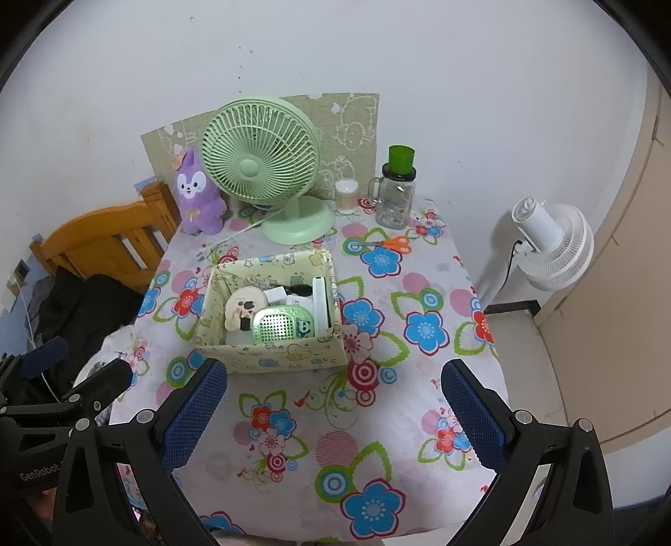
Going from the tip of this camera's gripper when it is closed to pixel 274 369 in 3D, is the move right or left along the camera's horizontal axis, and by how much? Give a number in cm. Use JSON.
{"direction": "left", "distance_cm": 8.8}

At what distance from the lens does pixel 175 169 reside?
0.494 metres

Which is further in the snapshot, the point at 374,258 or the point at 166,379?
the point at 374,258

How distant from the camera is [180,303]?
466 millimetres

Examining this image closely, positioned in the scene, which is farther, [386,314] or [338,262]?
[338,262]

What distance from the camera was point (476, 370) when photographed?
0.357 meters

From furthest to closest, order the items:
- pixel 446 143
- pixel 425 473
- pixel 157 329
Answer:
pixel 446 143
pixel 157 329
pixel 425 473

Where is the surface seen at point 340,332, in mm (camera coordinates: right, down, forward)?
(8, 54, 309)

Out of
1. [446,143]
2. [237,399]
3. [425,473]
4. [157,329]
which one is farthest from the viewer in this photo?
[446,143]

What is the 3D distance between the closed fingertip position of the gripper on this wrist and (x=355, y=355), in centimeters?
27.2

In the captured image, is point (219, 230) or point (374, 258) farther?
point (219, 230)

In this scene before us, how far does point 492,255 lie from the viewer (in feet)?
2.774

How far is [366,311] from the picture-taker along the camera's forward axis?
0.440 m

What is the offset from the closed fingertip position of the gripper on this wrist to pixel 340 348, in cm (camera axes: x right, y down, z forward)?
(0.7, 4.1, 19.1)

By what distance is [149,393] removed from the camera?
1.135ft

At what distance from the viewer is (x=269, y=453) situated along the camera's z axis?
299 millimetres

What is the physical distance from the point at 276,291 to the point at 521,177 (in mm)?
771

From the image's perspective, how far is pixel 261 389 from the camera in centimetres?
36.1

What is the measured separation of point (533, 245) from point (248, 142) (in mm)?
751

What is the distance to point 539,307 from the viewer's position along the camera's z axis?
1132mm

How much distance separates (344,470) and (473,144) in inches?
29.46

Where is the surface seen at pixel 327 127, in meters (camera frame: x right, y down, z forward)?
(-0.013, -0.363, 0.507)

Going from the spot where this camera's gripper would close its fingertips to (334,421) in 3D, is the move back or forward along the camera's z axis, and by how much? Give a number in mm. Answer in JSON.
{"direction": "forward", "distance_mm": 200}

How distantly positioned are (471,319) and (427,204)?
1.153ft

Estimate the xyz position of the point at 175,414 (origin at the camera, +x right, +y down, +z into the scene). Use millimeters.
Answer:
(-53, 43, 68)

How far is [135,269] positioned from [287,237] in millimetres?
694

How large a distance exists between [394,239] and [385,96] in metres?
0.331
